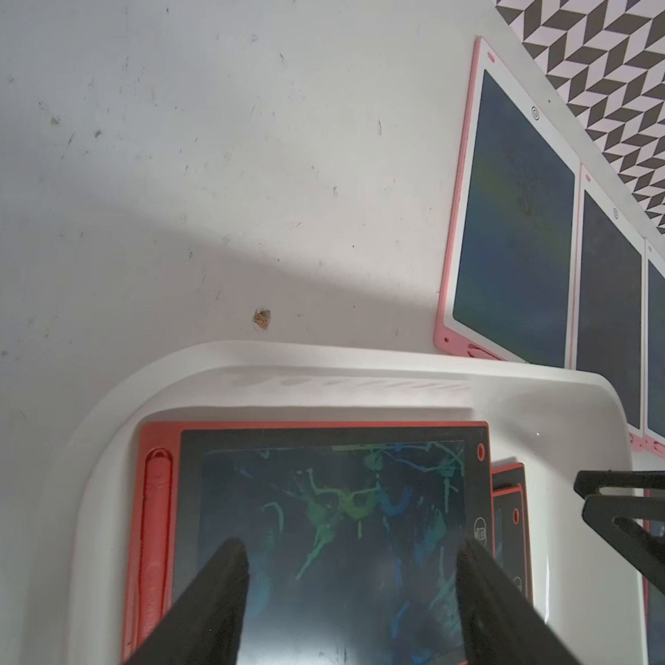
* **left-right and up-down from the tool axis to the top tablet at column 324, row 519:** 0.2 cm left, 7.1 cm down
